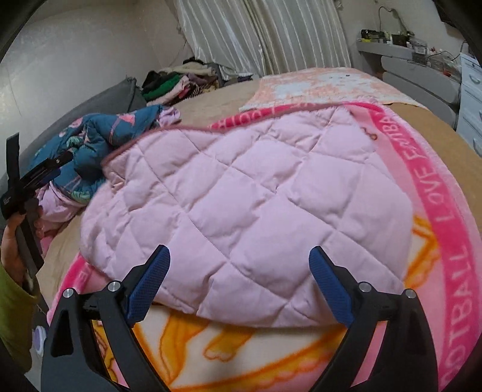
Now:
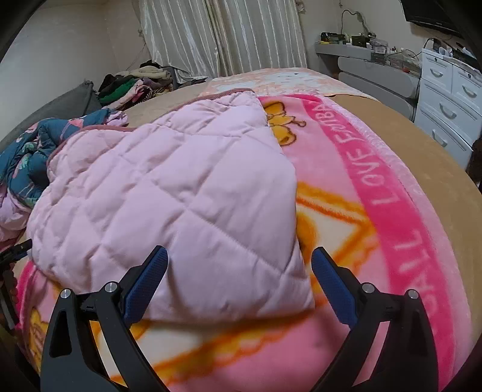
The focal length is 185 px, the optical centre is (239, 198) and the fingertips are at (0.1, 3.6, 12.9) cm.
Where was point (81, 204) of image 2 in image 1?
[182, 214]
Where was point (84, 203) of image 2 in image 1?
[183, 212]
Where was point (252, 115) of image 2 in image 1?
[362, 138]
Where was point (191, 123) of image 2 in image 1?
[301, 137]
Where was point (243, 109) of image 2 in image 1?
[350, 132]
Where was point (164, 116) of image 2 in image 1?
[262, 123]
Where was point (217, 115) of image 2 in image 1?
[321, 130]
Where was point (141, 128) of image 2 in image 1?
[237, 133]
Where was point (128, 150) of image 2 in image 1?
[235, 158]
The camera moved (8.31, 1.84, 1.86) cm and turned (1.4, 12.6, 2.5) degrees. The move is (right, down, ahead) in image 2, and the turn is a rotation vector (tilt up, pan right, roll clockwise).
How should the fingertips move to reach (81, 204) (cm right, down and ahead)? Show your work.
Same point in image 1: (182, 214)
Lens distortion: too large to triangulate
Depth by eye ≈ 15.6 cm
Right of the camera ≈ -18.3 cm
Down from the camera ≈ 0.7 cm
From the fingertips = (right, down, depth) - fingertips = (-18.3, 0.7, 15.6) - (0.1, 3.6, 12.9) = (-18.4, -2.9, 2.7) cm
Between the fingers? no
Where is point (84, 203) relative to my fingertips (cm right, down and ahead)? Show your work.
Same point in image 1: (183, 212)
Lens distortion: too large to triangulate
Depth by eye ≈ 15.6 cm
Right of the camera ≈ -17.7 cm
Down from the camera ≈ 0.6 cm
From the fingertips = (right, down, depth) - fingertips = (-17.7, 0.6, 15.6) - (0.1, 3.6, 12.9) = (-17.8, -3.0, 2.7) cm
Between the fingers? no
